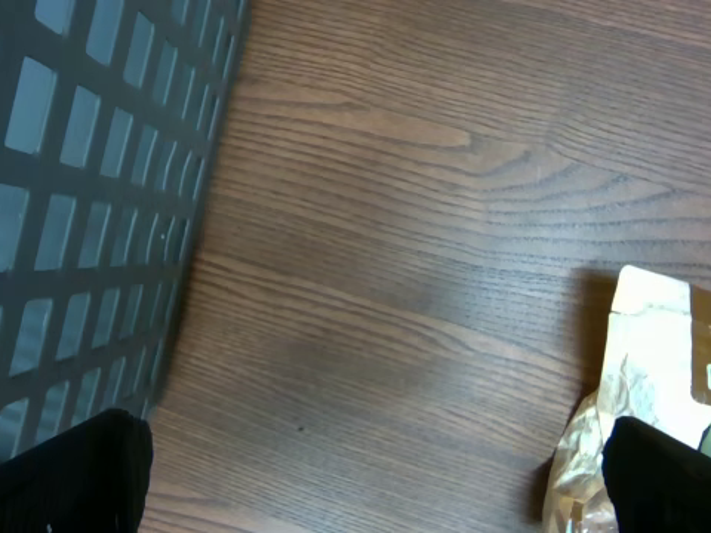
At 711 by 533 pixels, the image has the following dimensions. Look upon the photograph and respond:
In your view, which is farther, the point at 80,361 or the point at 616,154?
the point at 616,154

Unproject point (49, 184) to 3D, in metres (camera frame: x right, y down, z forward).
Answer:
(-0.099, -0.027, 0.158)

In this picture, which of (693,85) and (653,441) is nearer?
(653,441)

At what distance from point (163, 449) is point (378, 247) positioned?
0.202 m

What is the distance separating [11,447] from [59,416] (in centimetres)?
2.6

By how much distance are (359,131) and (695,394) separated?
24.5 cm

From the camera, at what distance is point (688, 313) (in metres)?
0.256

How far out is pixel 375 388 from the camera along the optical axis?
317 mm

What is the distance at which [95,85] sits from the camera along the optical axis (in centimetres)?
17.0

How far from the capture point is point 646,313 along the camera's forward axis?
0.838 ft

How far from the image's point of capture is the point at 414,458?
1.033ft

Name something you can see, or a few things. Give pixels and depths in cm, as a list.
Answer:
- dark plastic grid basket (45, 193): 15.7 cm

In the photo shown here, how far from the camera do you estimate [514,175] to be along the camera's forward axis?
1.002ft

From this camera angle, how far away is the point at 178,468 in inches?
13.06

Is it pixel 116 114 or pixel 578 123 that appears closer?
pixel 116 114

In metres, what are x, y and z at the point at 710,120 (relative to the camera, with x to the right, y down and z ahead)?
(0.223, -0.092, 0.292)

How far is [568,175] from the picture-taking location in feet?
0.990

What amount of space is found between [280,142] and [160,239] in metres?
0.107
